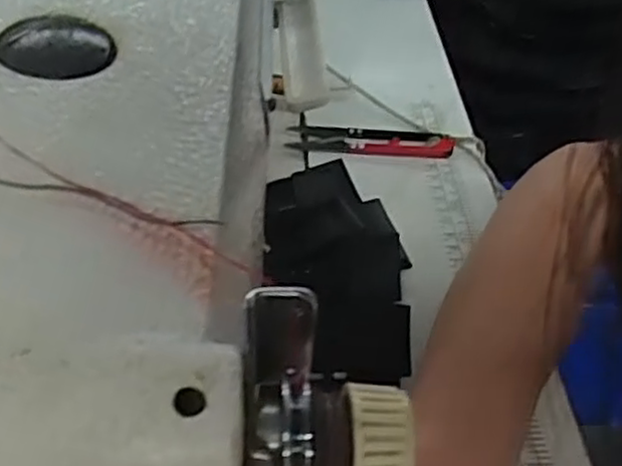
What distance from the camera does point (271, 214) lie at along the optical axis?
1.286 ft

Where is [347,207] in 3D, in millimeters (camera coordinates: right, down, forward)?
(20, -14, 403)

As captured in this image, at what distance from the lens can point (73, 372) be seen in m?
0.089

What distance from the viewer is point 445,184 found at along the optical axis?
0.459 m

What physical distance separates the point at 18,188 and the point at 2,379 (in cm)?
3.1

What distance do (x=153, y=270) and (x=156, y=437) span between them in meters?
0.027

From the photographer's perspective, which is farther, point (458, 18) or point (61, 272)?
point (458, 18)

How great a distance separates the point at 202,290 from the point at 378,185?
0.351 meters

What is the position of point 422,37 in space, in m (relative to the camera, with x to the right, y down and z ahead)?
(0.106, -0.186, 0.702)

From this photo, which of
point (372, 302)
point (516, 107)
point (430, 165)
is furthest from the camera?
point (516, 107)

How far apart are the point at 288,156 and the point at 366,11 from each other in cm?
22.0

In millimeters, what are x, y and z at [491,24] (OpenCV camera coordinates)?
(181, -208, 739)

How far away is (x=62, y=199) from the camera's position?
0.354ft

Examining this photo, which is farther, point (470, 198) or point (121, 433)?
point (470, 198)

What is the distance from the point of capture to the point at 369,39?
26.06 inches

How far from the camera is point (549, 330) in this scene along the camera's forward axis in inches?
12.78

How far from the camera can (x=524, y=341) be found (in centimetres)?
31.8

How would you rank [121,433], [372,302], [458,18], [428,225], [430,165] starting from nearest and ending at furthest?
[121,433] < [372,302] < [428,225] < [430,165] < [458,18]

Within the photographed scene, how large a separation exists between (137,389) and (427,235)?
0.346 metres

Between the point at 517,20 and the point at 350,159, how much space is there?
374 millimetres

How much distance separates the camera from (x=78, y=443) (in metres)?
0.084

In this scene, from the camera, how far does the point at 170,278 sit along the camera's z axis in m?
0.106
